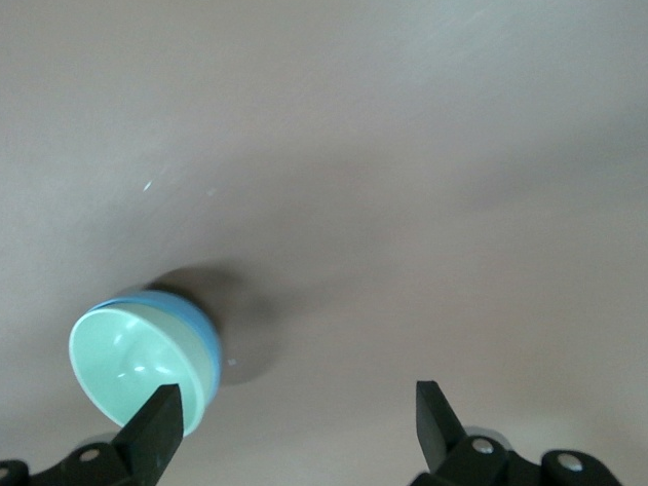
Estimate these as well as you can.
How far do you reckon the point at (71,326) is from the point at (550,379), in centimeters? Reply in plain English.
As the crow flies, the point at (71,326) to the point at (550,379) is 48.6 centimeters.

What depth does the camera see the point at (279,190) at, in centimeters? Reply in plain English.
From the viewpoint of this photo, the point at (279,190) is 34.4 centimeters away.

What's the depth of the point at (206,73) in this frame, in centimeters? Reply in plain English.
The depth of the point at (206,73) is 31.7 centimeters.

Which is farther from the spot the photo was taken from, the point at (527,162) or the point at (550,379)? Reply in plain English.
As for the point at (527,162) and the point at (550,379), the farther away is the point at (550,379).

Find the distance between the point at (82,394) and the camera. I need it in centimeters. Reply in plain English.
From the lens, the point at (82,394) is about 44.1 centimeters away.

